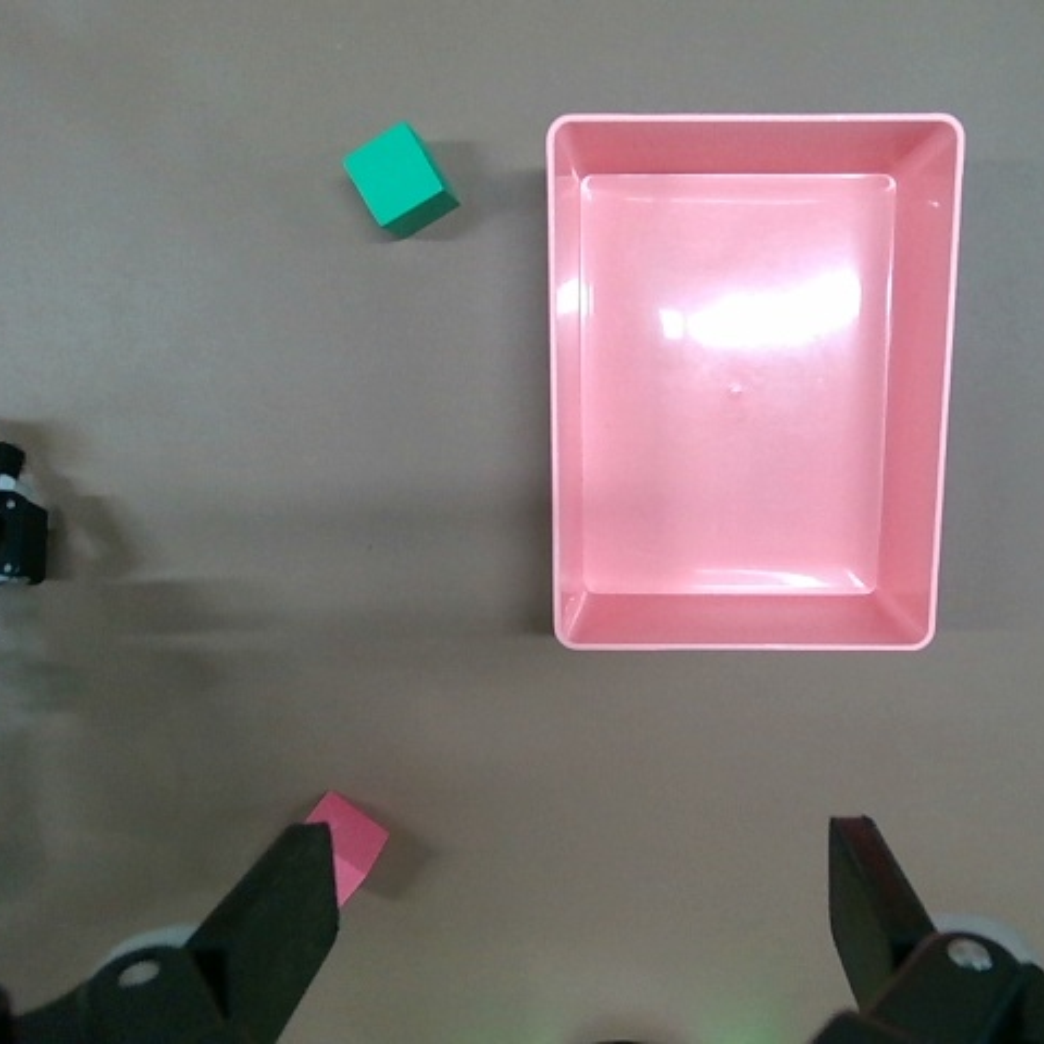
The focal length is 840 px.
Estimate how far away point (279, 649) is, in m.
0.649
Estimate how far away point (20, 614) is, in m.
0.649
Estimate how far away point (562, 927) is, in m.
0.687
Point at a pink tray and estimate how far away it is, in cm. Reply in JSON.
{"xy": [755, 266], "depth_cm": 58.9}
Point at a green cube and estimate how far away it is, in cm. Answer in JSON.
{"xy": [399, 179], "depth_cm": 53.8}
